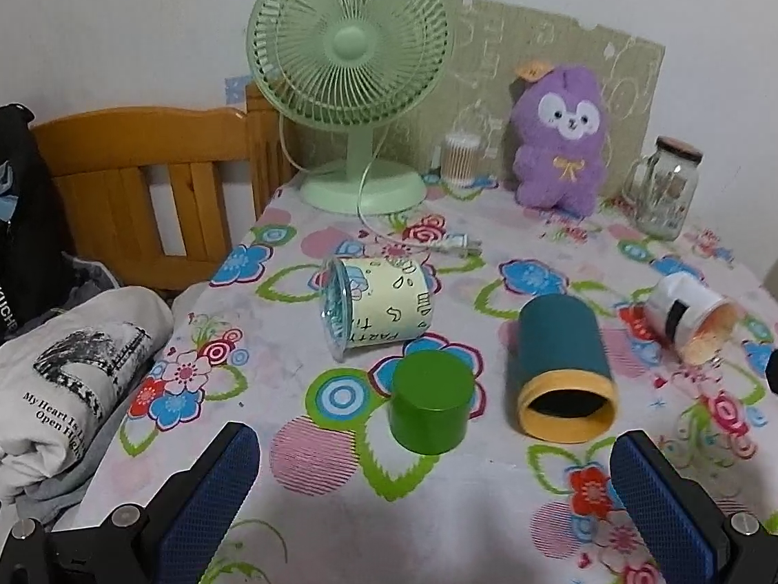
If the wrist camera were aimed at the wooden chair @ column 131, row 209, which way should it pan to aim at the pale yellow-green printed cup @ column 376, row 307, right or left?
right
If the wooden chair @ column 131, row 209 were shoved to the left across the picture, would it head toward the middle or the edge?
the edge
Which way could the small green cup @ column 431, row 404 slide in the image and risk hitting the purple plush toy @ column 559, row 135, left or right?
right
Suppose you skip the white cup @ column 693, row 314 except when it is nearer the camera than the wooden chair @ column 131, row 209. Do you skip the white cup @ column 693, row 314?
no
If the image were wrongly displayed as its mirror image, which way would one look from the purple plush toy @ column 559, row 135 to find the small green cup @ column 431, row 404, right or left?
right
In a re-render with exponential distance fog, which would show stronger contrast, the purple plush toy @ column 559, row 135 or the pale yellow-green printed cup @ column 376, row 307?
the pale yellow-green printed cup
